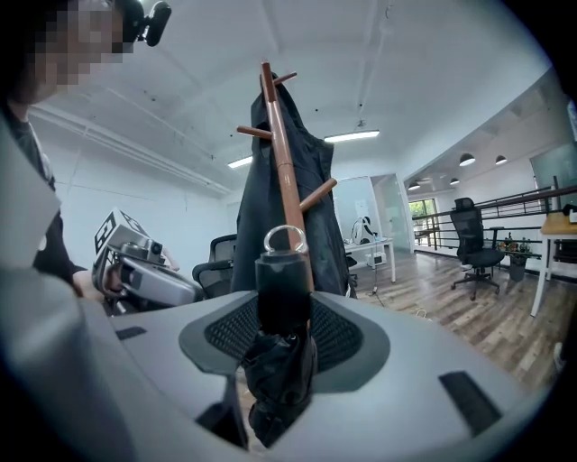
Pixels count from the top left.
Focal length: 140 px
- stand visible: Yep.
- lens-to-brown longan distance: No brown longan in this image.
